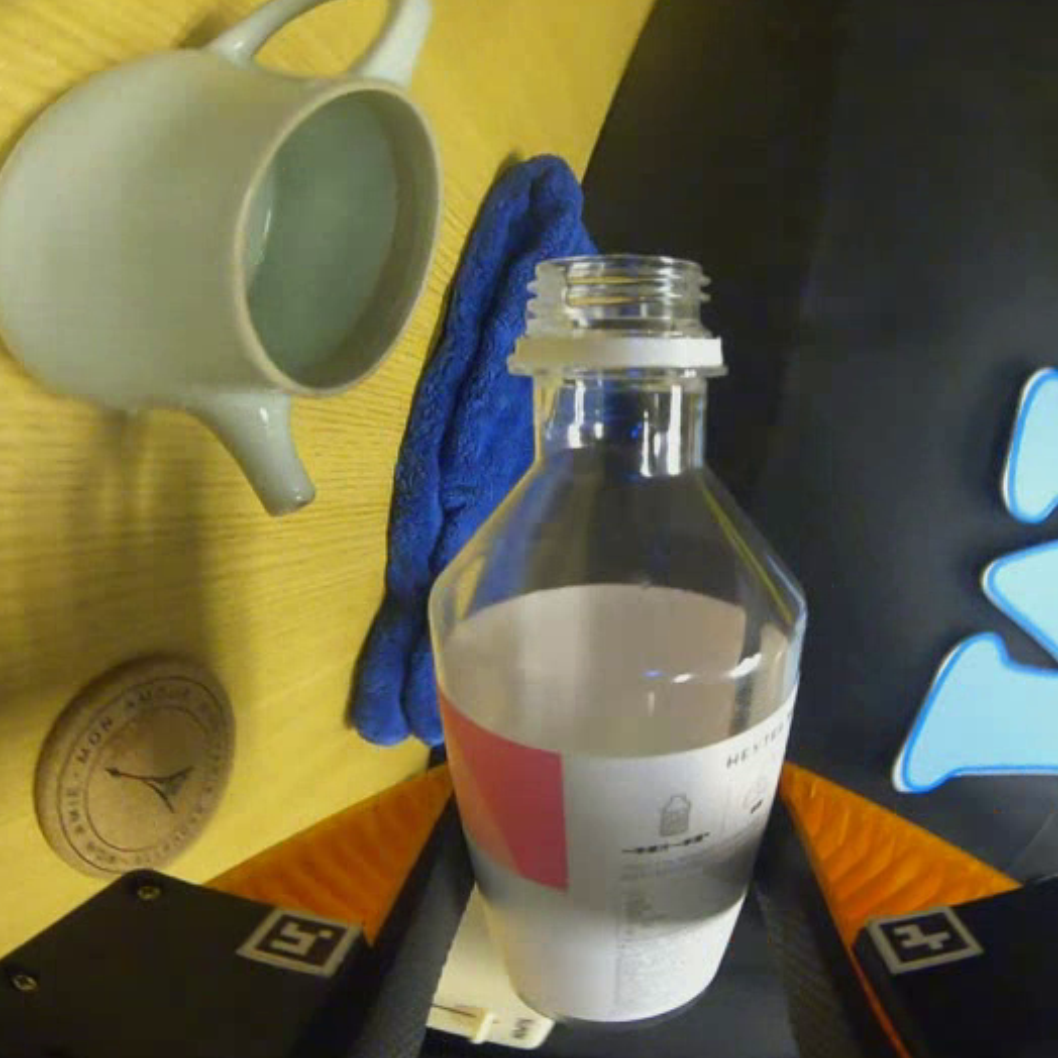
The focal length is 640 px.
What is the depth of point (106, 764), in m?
0.128
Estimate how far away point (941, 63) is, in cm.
34.8
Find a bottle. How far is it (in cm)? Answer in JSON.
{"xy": [618, 602], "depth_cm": 8.1}
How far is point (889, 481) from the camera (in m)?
0.383
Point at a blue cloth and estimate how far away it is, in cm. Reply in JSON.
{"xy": [467, 447], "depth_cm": 32.9}
